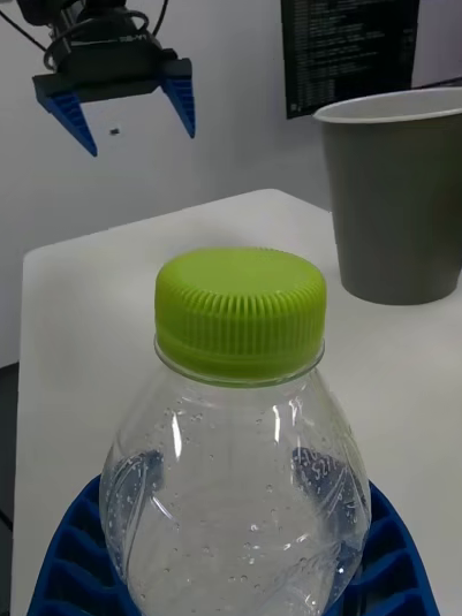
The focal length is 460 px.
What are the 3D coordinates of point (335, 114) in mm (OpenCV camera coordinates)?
(137, -254, 599)

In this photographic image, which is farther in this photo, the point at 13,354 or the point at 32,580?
the point at 13,354

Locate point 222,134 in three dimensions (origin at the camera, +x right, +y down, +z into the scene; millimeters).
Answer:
(-34, -731, 1924)

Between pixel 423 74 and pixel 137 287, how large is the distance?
168.1 centimetres

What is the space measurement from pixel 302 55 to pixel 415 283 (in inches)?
52.03

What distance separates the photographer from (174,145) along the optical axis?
185.9 centimetres

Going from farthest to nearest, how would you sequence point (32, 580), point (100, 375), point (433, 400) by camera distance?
1. point (100, 375)
2. point (433, 400)
3. point (32, 580)

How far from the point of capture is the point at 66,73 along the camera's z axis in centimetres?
48.1

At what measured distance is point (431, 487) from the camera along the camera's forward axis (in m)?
0.342

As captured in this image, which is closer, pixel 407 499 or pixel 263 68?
pixel 407 499

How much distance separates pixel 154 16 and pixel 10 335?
1.354 metres

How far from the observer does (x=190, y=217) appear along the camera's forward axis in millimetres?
1031

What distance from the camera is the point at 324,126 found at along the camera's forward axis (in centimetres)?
52.4

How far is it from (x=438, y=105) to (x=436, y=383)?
1.242 ft

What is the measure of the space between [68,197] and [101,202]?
128 mm

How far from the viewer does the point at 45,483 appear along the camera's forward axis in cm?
39.8

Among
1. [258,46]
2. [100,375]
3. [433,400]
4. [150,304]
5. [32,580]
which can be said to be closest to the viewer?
[32,580]

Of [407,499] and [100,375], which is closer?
[407,499]

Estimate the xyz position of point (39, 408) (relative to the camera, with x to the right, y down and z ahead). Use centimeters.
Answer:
(-21.2, 11.1, 49.7)

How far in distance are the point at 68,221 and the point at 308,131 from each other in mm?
1131

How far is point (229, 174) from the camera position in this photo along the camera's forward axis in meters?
2.006

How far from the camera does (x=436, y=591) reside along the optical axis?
27.5cm

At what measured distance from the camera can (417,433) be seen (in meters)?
0.391
